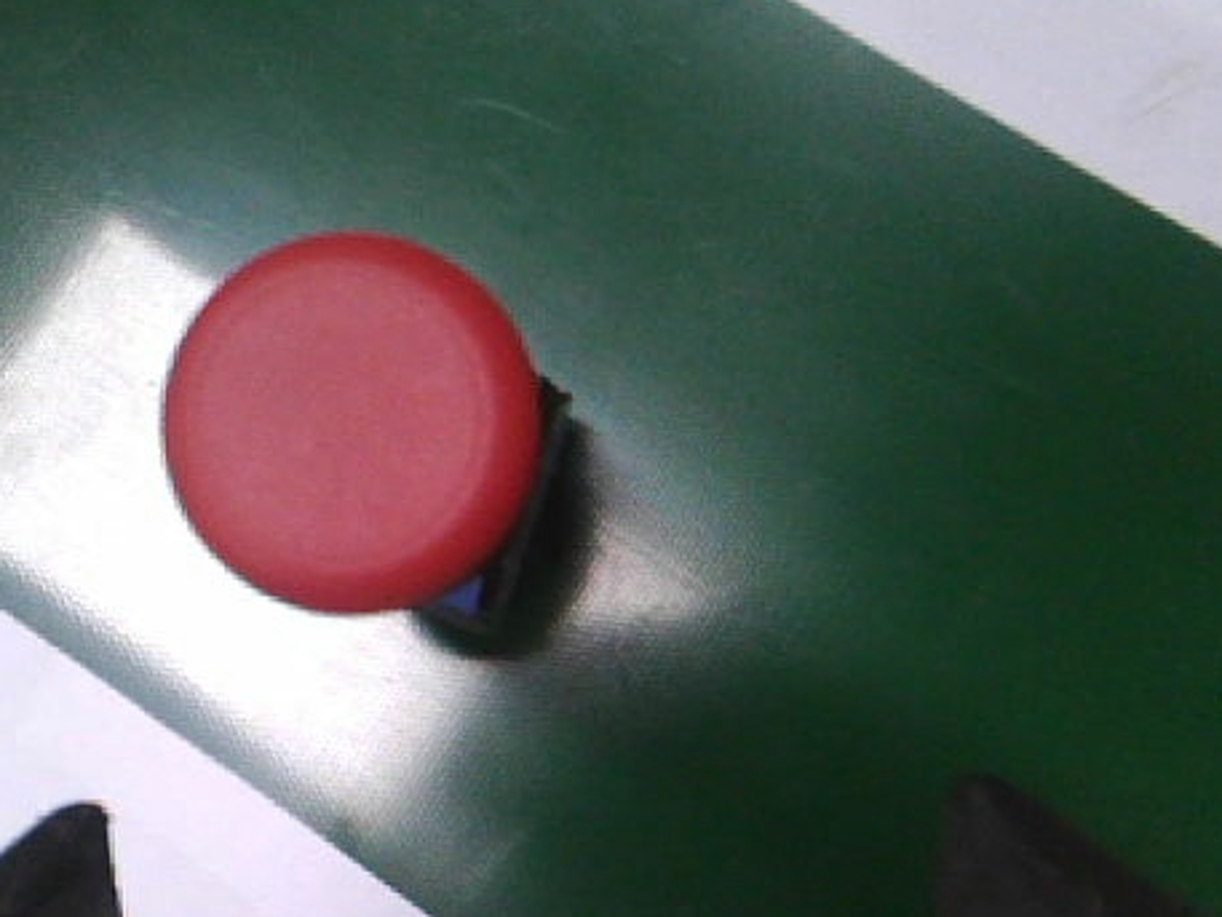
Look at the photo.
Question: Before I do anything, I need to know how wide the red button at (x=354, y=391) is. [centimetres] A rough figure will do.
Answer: roughly 4 cm

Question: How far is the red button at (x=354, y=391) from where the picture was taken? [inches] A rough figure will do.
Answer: Close to 5 in.

